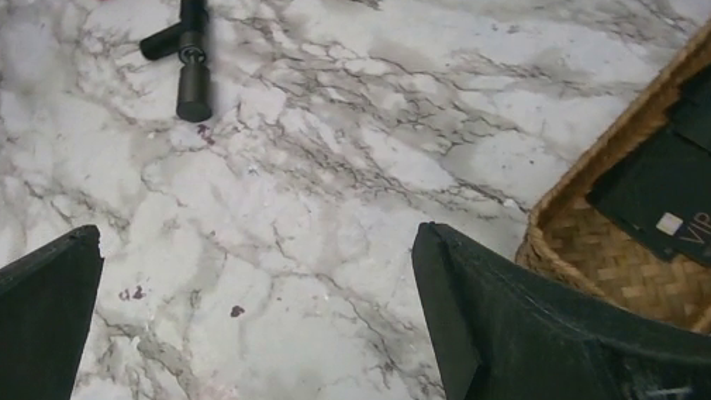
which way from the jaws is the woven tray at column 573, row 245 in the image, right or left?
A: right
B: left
A
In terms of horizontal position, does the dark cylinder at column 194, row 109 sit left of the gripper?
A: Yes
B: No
A
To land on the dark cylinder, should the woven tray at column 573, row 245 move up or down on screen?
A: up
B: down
A
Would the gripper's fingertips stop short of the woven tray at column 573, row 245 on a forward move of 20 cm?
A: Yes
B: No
B
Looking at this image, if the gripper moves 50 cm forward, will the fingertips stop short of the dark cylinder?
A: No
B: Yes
A
